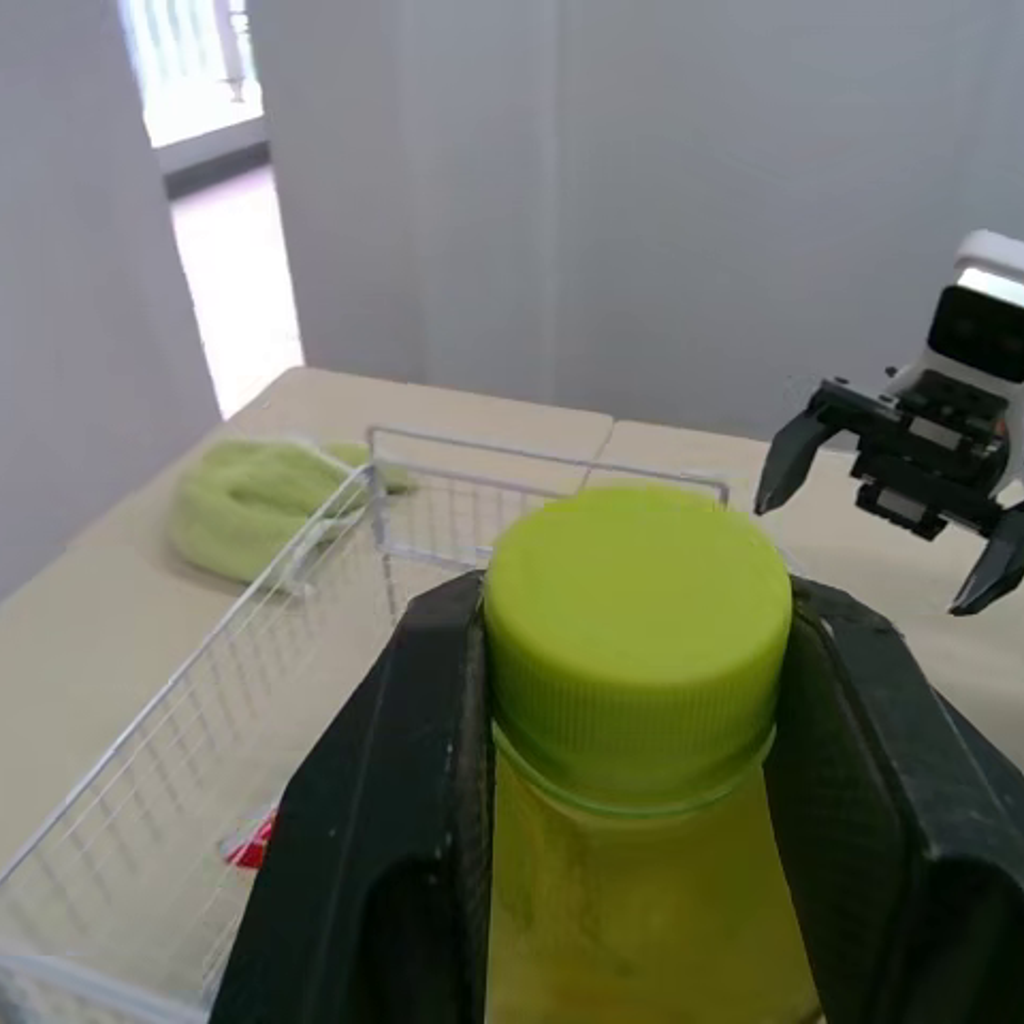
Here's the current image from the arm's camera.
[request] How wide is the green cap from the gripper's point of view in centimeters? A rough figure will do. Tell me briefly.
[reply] My estimate is 3cm.
